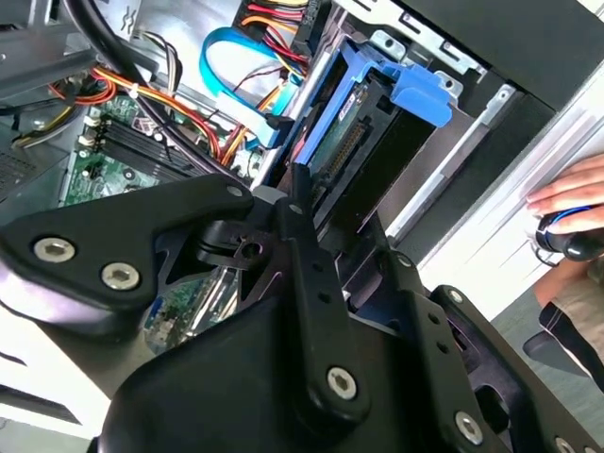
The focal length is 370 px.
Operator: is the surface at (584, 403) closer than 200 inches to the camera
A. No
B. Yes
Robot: B
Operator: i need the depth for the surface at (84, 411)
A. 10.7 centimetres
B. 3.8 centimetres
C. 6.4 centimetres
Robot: C
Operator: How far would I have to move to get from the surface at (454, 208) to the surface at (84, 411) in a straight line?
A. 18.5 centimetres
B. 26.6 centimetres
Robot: A
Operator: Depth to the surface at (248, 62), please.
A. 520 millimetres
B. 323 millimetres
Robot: B
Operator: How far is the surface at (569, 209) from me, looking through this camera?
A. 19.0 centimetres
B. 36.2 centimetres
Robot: B
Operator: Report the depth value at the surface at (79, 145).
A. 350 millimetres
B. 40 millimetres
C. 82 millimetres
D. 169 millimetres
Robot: A
